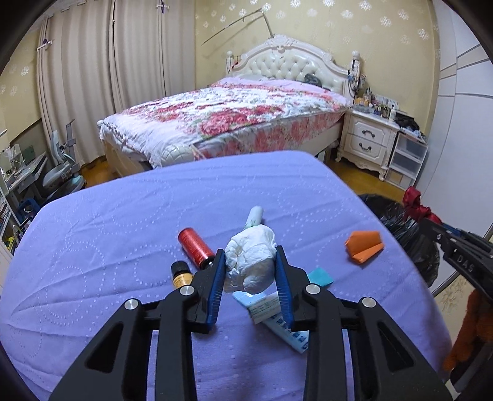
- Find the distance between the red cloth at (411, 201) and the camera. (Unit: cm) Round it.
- 16 centimetres
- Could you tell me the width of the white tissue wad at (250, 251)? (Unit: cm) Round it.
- 3 centimetres
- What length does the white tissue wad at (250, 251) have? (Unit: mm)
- 40 millimetres
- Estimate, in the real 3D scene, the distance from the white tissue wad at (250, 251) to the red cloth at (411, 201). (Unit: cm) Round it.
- 20 centimetres
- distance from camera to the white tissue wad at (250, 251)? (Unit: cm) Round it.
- 10 centimetres
